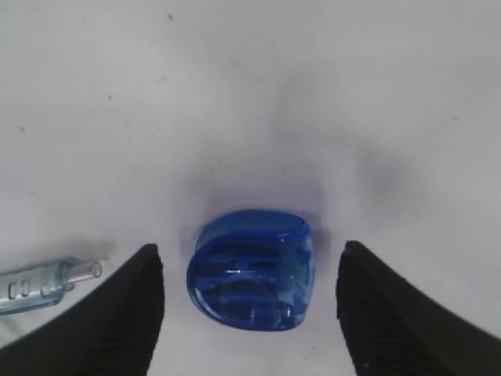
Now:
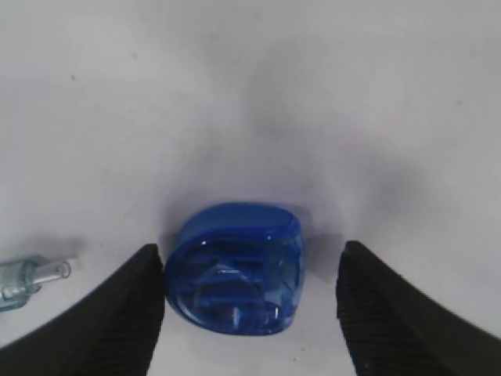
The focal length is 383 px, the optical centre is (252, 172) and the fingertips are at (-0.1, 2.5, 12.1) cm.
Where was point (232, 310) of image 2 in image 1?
[248, 308]
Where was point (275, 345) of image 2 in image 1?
[288, 341]
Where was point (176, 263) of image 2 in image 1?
[197, 263]
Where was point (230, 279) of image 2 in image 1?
[247, 278]
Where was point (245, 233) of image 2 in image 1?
[260, 236]
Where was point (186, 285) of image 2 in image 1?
[207, 283]
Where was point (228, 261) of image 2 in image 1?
[246, 261]
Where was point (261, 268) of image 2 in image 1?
[274, 268]
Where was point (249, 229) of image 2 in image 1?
[264, 233]
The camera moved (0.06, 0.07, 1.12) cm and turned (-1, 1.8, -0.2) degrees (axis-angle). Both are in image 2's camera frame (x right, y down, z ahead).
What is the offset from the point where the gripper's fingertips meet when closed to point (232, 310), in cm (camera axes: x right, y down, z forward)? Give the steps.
Match in image 1: (248, 308)
Lens distortion: small
Without the rotation = (248, 308) rotated by (1, -1.8, 0.2) degrees = (236, 301)
Disparity in y = 301 - 310 = -9 px, too small to triangulate
Depth by eye ≈ 11.2 cm
Right of the camera = (x - centre x) · depth / focal length = (232 - 252) · 11.2 / 383 = -0.6 cm
Down from the camera = (y - centre y) · depth / focal length = (310 - 172) · 11.2 / 383 = 4.0 cm
Offset = (right, down, depth) - fingertips = (-0.6, 4.0, 11.2) - (-0.1, 2.5, 12.1) = (-0.5, 1.5, -0.9) cm
Between the fingers? yes
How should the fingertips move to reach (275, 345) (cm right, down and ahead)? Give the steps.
Match in image 1: (288, 341)
Lens distortion: small
Without the rotation = (288, 341) rotated by (1, -1.8, 0.2) degrees = (275, 333)
Disparity in y = 333 - 345 = -12 px
Pixels from centre = 333 - 172 = 161 px
Depth = (focal length · move down - pixels from centre · move ahead) / disparity = (383 · 0.07 - 161 · 1.12) / (-12) = (26.81 - 180.32) / (-12) = -153.51 / (-12) = 12.8 cm
Right of the camera = (x - centre x) · depth / focal length = (275 - 252) · 12.8 / 383 = 0.8 cm
Down from the camera = (y - centre y) · depth / focal length = (345 - 172) · 12.8 / 383 = 5.8 cm
Offset = (right, down, depth) - fingertips = (0.8, 5.8, 12.8) - (-0.1, 2.5, 12.1) = (0.9, 3.3, 0.7) cm
Between the fingers? no
